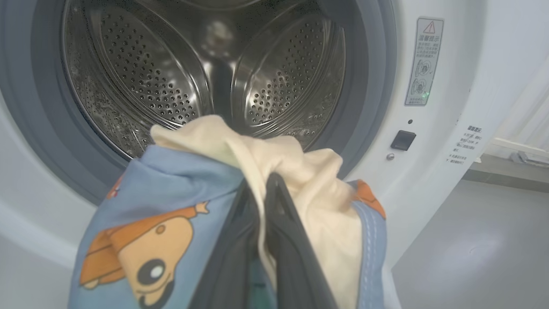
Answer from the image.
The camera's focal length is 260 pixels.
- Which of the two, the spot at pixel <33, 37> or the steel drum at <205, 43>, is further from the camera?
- the steel drum at <205, 43>
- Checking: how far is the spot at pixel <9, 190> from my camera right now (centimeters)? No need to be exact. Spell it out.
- twenty-four centimetres
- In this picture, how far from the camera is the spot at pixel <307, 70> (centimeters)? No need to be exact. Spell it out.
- fifty-nine centimetres
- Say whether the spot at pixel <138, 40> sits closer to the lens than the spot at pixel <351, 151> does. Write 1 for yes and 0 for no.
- 0
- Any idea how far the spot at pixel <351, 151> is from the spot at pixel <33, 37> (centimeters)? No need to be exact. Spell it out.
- twenty-nine centimetres
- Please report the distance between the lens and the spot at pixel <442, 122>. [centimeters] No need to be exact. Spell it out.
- twenty-six centimetres
